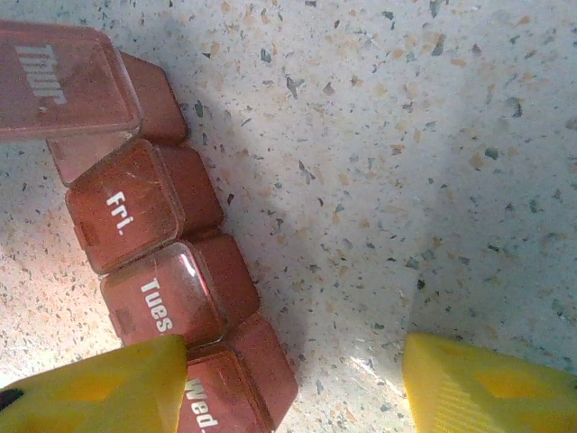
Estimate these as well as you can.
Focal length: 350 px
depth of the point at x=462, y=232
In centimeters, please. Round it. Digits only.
8

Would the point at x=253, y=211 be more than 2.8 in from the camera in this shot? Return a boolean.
True

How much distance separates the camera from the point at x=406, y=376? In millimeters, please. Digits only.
91

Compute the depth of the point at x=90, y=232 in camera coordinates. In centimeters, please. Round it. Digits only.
10

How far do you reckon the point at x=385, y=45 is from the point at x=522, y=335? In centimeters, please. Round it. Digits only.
8

